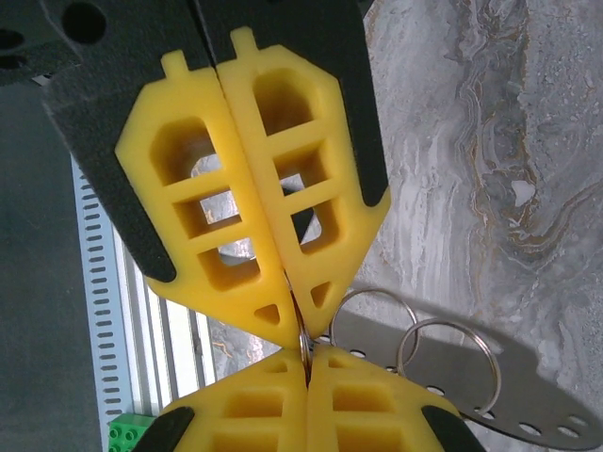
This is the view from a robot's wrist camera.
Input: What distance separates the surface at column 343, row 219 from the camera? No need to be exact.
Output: 7 cm
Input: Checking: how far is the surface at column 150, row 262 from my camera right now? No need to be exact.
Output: 7 cm
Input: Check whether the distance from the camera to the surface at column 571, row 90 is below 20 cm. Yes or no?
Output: no
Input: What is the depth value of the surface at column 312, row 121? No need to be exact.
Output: 7 cm
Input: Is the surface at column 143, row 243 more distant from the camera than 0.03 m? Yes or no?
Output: yes
